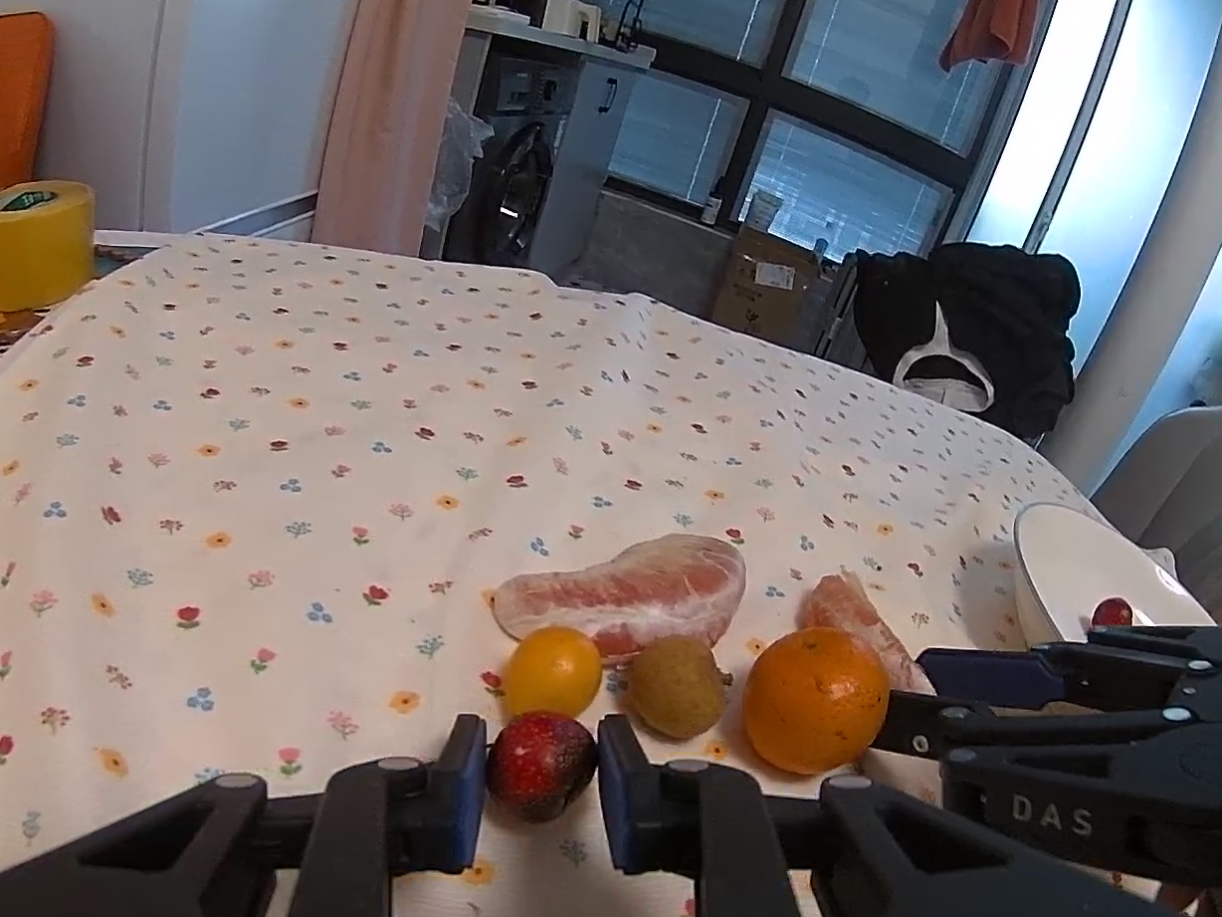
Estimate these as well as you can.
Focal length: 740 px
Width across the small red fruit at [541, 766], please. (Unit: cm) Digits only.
2.1

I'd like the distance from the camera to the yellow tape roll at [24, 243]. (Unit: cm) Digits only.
27.7

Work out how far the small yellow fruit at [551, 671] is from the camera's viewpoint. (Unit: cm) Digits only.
18.8

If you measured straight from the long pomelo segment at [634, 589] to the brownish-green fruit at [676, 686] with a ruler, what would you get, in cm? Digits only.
3.7

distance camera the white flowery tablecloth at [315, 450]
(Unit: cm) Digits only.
25.8

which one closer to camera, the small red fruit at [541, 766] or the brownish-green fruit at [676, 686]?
small red fruit

